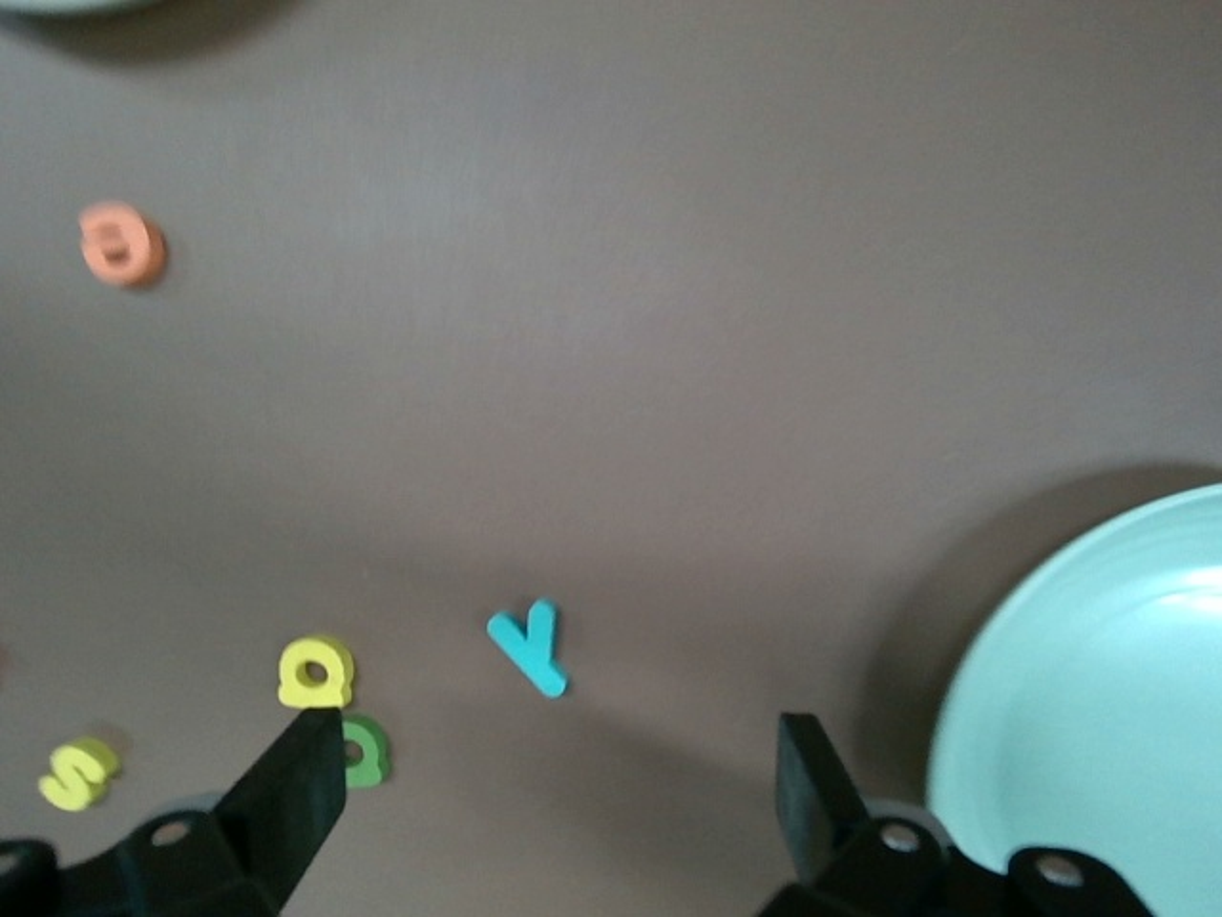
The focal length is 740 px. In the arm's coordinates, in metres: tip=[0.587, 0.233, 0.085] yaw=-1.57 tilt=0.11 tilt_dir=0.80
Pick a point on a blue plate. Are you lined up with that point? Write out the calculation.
Blue plate: at (1079, 725)
Where the gripper would land: (604, 621)
Offset right in the picture ≈ 0.158 m
Offset up in the picture ≈ -0.031 m
Picture right, in the arm's axes = (cos(yaw), sin(yaw)) = (cos(-1.57), sin(-1.57)) = (0.001, -1.000)
Picture up, in the arm's axes = (-sin(yaw), cos(yaw)) = (1.000, 0.001)
Move = offset right * picture right + offset up * picture up = 0.158 * (0.001, -1.000) + (-0.031) * (1.000, 0.001) = (-0.031, -0.158) m
Goal = tip + move = (0.587, 0.233) + (-0.031, -0.158) = (0.556, 0.075) m
Distance to move = sqrt((-0.031)^2 + (-0.158)^2) = 0.161 m
Lined up (within 0.02 m)? 0.161 >= 0.02, so no
